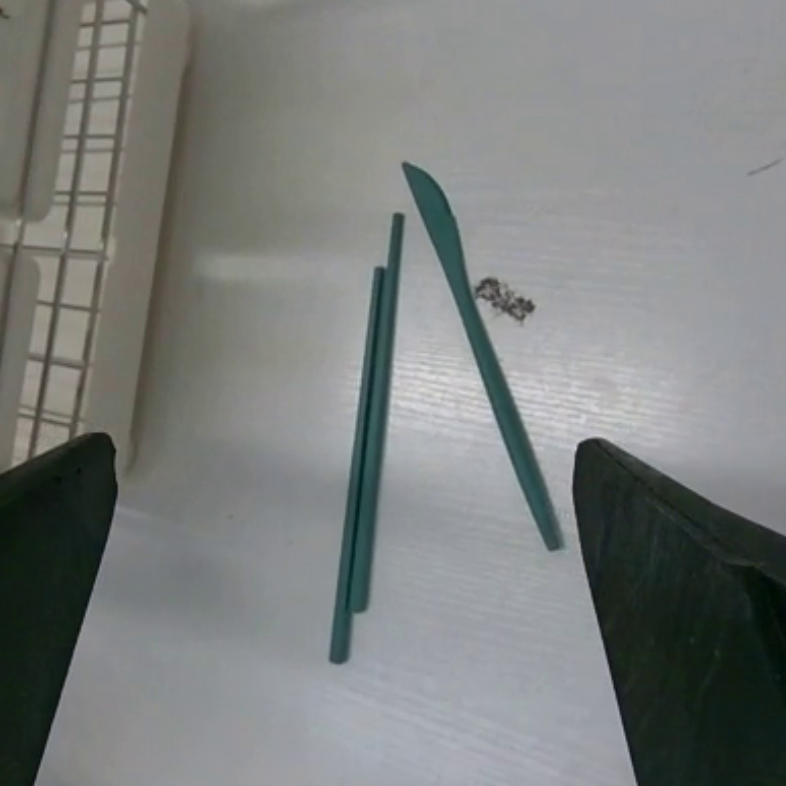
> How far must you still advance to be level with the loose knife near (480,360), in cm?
14 cm
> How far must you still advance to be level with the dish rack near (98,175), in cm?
25 cm
